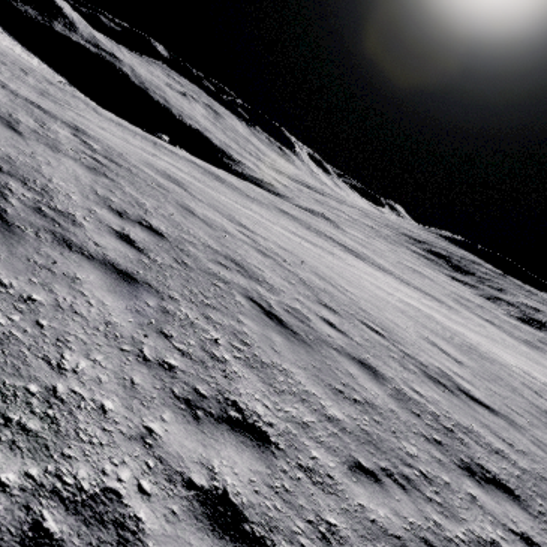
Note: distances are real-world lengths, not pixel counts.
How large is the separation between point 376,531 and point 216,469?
4.84 feet

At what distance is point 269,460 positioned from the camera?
401 cm

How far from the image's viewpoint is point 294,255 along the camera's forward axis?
537 inches

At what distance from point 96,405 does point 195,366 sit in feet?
4.52

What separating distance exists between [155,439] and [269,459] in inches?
41.8

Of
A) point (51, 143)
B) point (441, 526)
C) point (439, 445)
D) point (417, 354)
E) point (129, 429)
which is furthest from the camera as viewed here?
point (417, 354)

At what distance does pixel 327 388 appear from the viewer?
239 inches

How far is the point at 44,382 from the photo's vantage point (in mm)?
3138

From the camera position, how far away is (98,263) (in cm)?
520

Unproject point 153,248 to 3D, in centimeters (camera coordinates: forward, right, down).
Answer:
(670, -173, -37)

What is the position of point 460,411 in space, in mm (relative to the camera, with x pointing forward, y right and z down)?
(8719, 3058, 2252)

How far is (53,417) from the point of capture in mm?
2943

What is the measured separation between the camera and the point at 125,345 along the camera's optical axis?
414 centimetres

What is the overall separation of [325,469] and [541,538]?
315 centimetres

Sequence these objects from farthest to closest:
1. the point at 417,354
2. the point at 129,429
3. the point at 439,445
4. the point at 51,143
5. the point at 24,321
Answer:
the point at 417,354, the point at 51,143, the point at 439,445, the point at 24,321, the point at 129,429

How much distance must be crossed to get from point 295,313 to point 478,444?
3180 mm

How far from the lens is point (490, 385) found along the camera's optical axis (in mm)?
12496

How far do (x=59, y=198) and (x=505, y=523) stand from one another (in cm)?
648

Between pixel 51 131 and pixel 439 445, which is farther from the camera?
pixel 51 131

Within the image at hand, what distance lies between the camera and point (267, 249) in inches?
467

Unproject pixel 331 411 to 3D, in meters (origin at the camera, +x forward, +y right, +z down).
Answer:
(5.57, 0.61, 1.49)

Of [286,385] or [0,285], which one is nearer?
[0,285]
